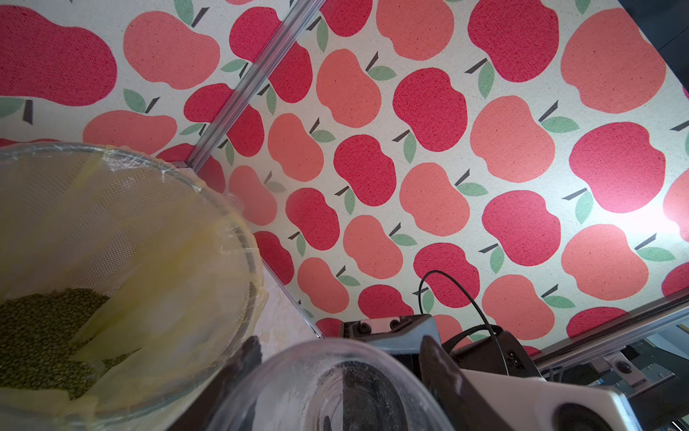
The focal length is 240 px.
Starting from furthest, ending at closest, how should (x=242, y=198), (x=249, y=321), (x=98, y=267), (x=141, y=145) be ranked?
(x=242, y=198)
(x=141, y=145)
(x=98, y=267)
(x=249, y=321)

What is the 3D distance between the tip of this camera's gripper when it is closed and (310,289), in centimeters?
70.2

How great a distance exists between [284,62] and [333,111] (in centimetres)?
18.2

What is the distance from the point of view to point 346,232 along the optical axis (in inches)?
27.25

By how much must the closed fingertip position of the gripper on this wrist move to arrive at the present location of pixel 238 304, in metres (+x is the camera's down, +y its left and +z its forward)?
(0.045, 0.111, 0.168)

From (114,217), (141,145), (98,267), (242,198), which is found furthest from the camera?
(242,198)

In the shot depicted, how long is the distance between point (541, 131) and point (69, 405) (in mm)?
755

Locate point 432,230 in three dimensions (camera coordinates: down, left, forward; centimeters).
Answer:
(4.7, -24.1, 62.9)

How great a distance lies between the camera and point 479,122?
21.66 inches

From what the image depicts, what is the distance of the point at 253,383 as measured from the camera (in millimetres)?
77

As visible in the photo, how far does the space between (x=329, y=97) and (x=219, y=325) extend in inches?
21.77

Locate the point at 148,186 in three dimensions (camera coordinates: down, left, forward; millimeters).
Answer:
(-27, 225, 283)

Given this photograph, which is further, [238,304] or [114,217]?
[114,217]

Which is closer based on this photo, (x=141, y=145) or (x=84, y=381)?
(x=84, y=381)

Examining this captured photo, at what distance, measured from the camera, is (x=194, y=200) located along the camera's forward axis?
0.307 meters

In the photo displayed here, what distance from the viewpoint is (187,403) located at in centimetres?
18.4

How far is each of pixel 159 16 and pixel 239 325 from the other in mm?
491

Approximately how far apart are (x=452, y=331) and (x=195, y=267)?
2.209 ft

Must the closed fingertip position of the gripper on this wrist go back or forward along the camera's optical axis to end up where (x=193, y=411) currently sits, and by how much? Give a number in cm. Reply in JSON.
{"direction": "back", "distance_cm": 3.4}

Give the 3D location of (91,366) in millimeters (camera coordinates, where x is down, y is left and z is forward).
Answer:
(188, 321, 310)

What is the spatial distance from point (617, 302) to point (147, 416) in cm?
87.9

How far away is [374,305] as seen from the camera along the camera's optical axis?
28.43 inches

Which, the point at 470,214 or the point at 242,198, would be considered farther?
the point at 242,198

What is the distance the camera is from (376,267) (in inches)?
27.27

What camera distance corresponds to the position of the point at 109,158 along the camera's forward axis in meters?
0.244

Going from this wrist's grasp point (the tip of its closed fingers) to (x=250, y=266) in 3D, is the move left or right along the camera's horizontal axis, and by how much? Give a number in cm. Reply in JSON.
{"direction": "left", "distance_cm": 10.8}

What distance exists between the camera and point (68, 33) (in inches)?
13.35
